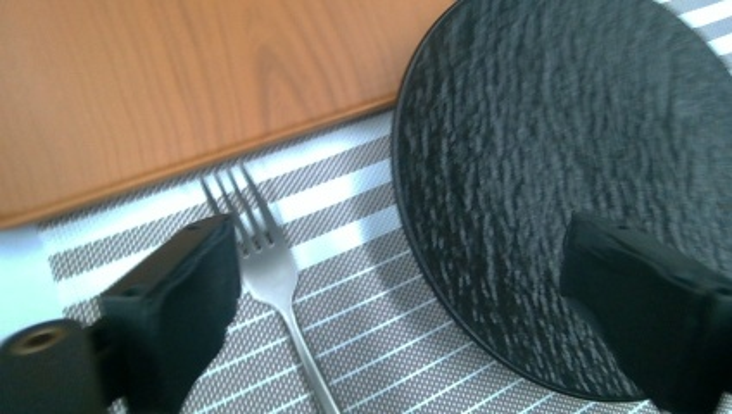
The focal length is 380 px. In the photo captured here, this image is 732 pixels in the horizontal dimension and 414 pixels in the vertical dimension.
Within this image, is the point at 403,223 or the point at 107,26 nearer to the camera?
the point at 403,223

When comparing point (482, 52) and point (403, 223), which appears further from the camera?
point (482, 52)

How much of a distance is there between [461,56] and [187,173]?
0.139 m

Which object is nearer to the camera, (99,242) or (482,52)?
(99,242)

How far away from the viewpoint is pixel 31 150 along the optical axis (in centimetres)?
15.9

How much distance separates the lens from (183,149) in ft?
0.558

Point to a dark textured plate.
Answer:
(561, 173)

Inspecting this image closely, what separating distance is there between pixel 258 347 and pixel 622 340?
0.441ft

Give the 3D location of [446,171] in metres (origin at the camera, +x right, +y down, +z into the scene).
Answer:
(0.037, -0.016, 0.171)

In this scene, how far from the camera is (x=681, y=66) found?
20.3cm

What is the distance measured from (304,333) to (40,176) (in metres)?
0.130

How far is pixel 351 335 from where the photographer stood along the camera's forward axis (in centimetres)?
16.8

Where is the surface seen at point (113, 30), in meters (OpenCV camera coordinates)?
(-0.119, -0.083, 0.175)

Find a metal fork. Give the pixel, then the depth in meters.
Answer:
[271,285], 0.166 meters

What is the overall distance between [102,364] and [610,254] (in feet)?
0.314

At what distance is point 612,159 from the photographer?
198 millimetres

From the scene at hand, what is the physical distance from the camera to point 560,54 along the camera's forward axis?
197 millimetres

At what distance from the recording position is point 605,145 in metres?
0.198

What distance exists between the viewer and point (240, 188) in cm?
17.2
